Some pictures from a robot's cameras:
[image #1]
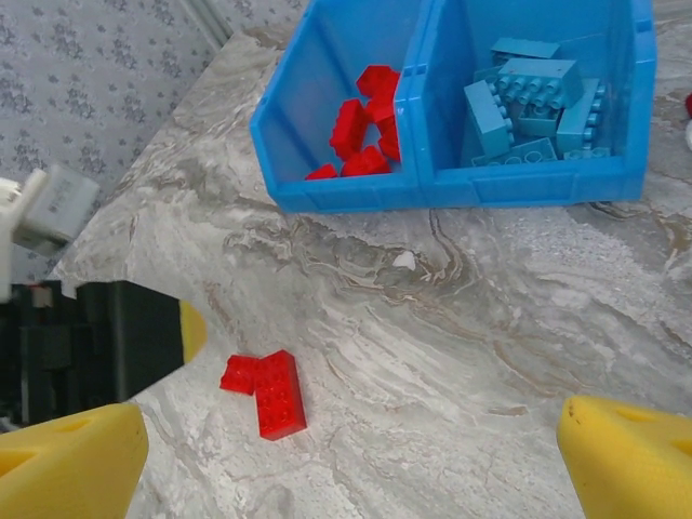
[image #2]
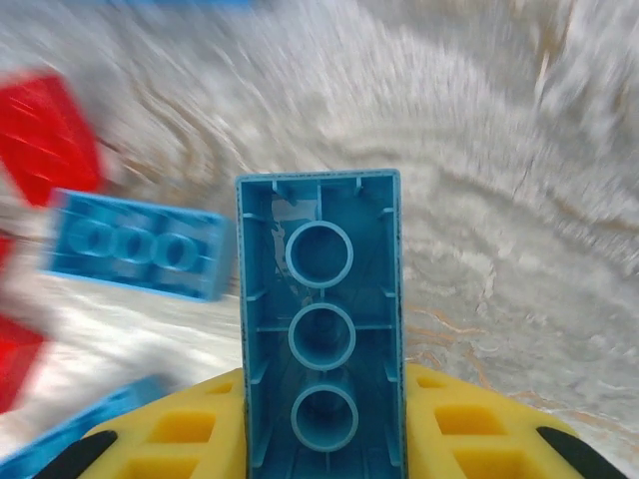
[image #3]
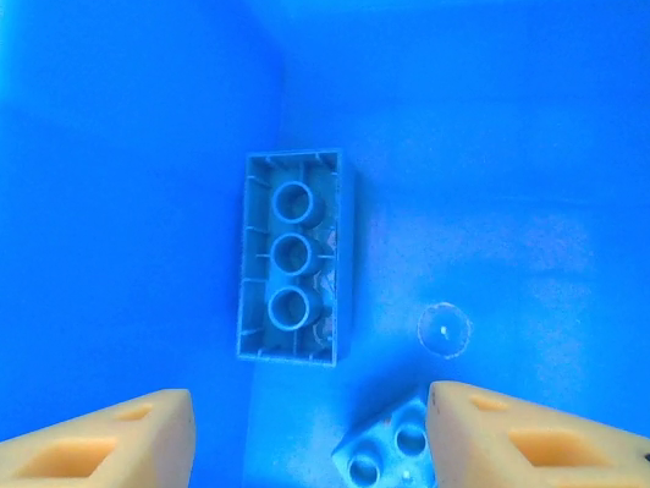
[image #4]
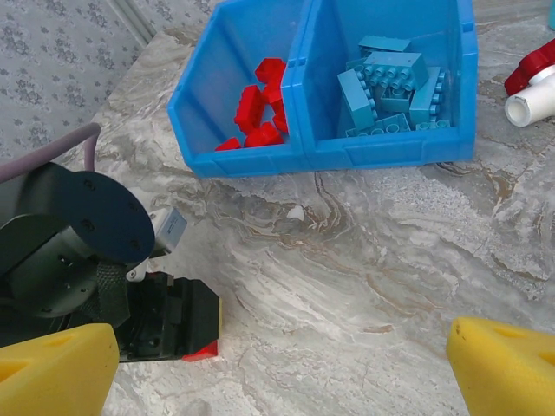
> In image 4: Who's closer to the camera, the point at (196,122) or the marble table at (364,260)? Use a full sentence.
In the comparison between the point at (196,122) and the marble table at (364,260), the closer to the camera is the marble table at (364,260).
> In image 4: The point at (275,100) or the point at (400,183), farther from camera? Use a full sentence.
Between the point at (275,100) and the point at (400,183), the greater distance from the camera belongs to the point at (275,100).
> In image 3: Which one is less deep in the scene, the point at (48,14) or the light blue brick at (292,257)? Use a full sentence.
When the point at (48,14) and the light blue brick at (292,257) are compared by distance to the camera, the closer is the point at (48,14).
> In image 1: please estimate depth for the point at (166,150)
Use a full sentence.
Seen from the camera, the point at (166,150) lies at a depth of 25.9 in.
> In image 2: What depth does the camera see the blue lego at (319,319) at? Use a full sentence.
The estimated depth of the blue lego at (319,319) from the camera is 3.3 in.
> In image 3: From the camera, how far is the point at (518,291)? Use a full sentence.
The camera is separated from the point at (518,291) by 5.8 in.
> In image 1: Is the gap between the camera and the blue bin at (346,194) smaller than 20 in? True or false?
true
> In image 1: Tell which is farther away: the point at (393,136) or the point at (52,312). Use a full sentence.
Ranking the point at (393,136) and the point at (52,312) by depth, the farther comes out as the point at (393,136).
